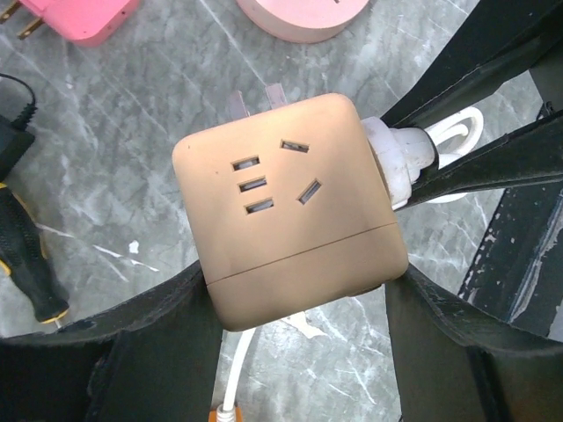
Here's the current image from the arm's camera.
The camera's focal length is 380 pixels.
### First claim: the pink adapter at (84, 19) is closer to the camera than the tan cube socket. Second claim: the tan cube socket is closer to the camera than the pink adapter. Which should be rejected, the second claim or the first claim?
the first claim

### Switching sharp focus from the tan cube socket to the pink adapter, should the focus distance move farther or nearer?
farther

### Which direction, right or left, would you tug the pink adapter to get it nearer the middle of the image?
right

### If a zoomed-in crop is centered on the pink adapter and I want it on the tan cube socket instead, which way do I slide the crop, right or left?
right

